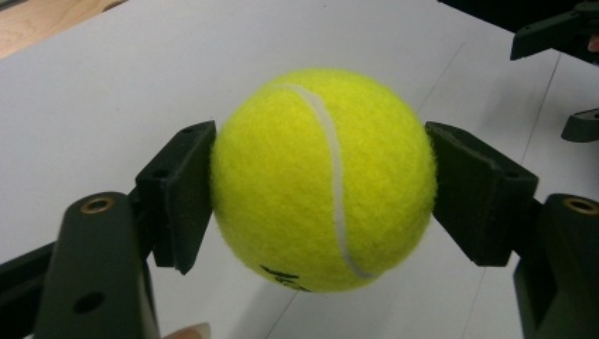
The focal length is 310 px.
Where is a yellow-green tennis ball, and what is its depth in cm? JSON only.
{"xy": [325, 184], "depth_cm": 7.6}
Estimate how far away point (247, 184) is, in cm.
8.2
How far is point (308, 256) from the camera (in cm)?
8.1
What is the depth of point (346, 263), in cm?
8.2
